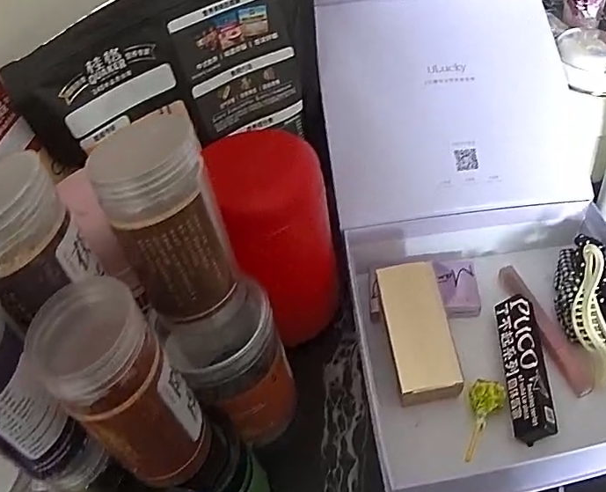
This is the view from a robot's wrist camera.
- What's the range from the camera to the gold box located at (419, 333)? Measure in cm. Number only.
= 37.2
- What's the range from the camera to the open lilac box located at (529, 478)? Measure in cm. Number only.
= 29.6
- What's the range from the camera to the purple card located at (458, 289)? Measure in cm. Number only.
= 42.9
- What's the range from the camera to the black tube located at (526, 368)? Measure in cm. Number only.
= 35.6
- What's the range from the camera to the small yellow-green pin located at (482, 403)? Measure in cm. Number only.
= 34.8
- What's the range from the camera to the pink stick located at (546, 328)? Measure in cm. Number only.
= 39.2
